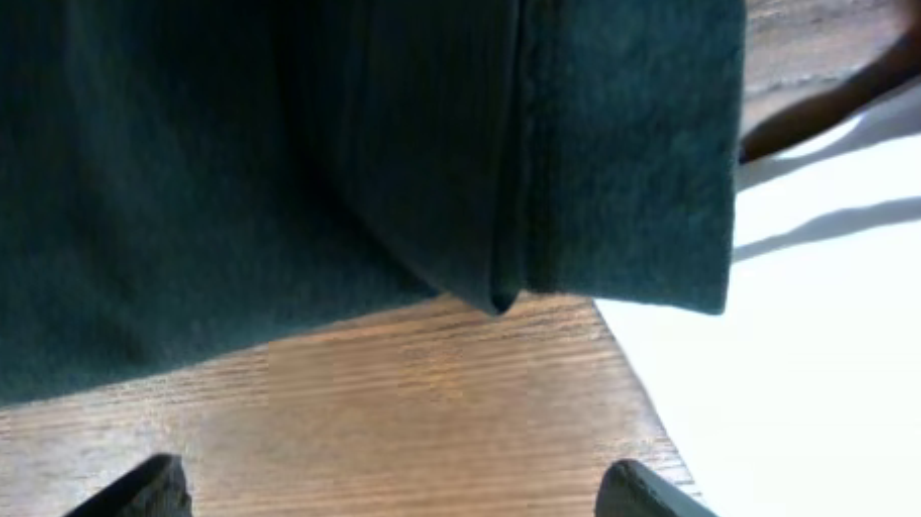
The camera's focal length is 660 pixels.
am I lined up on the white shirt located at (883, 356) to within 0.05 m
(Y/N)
N

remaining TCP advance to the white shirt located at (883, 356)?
Approximately 0.012 m.

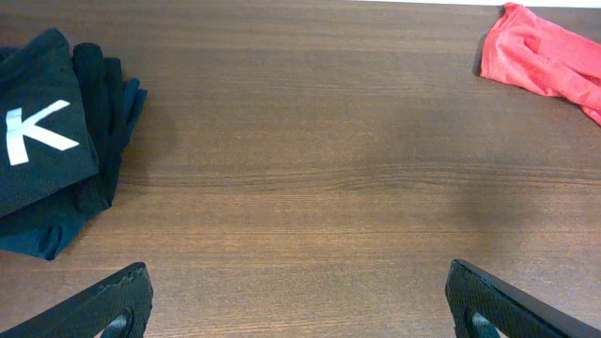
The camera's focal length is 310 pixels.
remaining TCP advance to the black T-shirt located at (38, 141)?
Approximately 0.231 m.

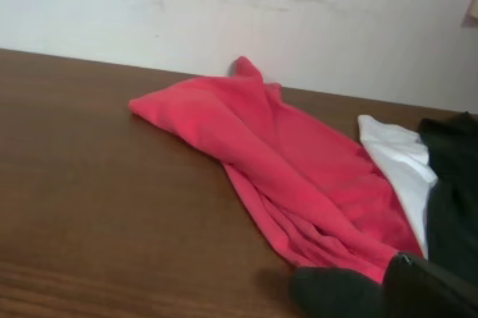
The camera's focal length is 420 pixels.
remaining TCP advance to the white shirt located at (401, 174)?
Approximately 0.285 m.

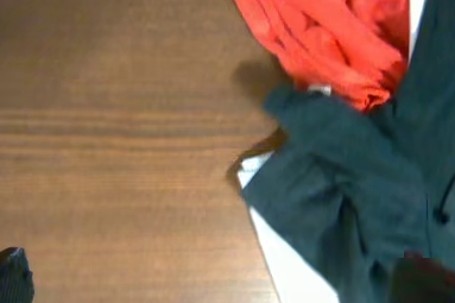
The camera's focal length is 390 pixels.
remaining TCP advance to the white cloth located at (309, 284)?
Approximately 0.125 m.

